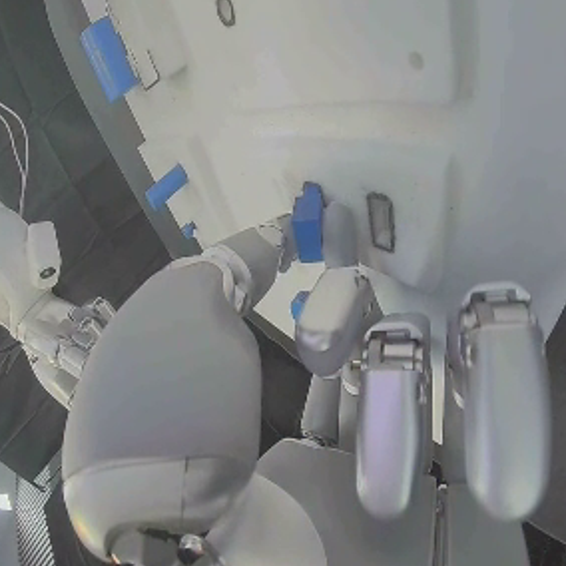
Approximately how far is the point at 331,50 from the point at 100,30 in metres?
0.224

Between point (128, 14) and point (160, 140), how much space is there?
0.120 metres

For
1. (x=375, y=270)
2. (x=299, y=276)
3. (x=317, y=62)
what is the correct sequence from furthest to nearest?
(x=299, y=276)
(x=375, y=270)
(x=317, y=62)

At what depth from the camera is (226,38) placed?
0.108 metres

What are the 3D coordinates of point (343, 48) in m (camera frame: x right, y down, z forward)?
(0.019, -0.061, 0.074)

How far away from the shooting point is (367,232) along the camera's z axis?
0.119 metres

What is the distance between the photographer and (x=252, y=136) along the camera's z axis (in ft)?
0.481

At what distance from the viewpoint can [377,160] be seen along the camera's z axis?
0.305 feet

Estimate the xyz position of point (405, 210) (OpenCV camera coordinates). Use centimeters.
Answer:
(4.7, -2.2, 9.6)

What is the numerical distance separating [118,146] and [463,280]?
58.1 cm

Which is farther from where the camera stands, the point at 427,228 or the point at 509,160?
the point at 427,228

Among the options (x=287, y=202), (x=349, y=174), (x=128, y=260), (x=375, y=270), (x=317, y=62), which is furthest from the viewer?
(x=128, y=260)

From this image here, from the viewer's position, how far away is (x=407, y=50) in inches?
2.40

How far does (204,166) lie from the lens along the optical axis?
20.6cm

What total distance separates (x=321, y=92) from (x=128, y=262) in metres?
1.219

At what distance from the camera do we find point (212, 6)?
0.328 feet

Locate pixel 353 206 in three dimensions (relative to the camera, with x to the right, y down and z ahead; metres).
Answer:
(0.031, -0.027, 0.115)

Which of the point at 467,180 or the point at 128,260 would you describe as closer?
the point at 467,180

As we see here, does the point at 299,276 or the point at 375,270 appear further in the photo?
the point at 299,276

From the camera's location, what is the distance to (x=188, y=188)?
240mm

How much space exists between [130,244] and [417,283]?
4.013ft

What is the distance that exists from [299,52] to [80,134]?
1.091m

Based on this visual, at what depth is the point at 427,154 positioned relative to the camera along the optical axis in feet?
0.261
